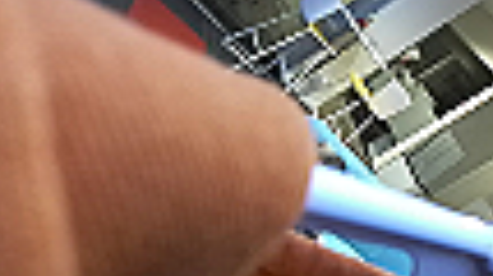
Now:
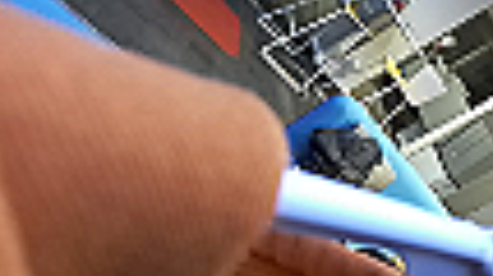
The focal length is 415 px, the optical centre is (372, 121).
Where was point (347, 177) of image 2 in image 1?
hidden
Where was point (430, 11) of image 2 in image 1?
[394, 26]
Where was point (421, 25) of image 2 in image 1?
[385, 40]
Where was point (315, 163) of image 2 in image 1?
hidden
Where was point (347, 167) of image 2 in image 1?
hidden
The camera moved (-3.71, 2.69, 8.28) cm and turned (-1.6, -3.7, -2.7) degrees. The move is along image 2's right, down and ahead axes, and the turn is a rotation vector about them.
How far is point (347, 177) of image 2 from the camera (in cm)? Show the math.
Match in image 1: hidden, so can't triangulate
Depth by eye ~ 153.8 cm
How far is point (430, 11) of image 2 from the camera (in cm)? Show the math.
Match in image 1: (394, 26)
Lens distortion: small
Corrected for the turn = (394, 26) rotated by (1.6, 3.7, 2.7) degrees = (426, 15)
Shift in x = 426 - 430 = -4 px, too small to triangulate
Depth by eye ~ 374.3 cm
